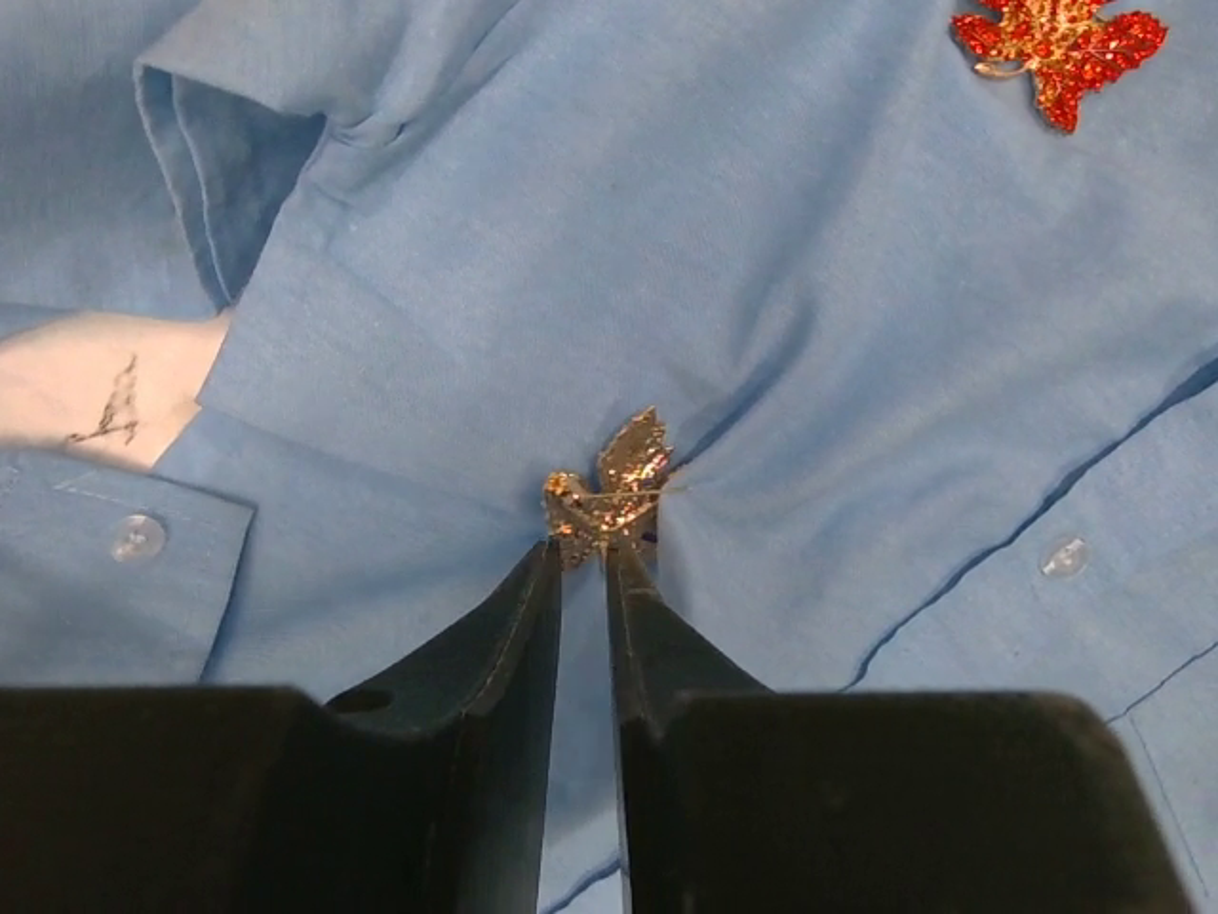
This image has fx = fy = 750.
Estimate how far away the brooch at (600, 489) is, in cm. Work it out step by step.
Physical span ≈ 2.7 cm
Edges: (542, 496), (663, 482)
Span in pixels = √((663 − 542)² + (496 − 482)²) = 122 px
Depth = focal length × physical span / span in pixels = 750 × 2.7 / 122 = 16.6 cm
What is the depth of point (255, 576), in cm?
17.3
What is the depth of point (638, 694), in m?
0.077
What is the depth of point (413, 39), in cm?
12.1
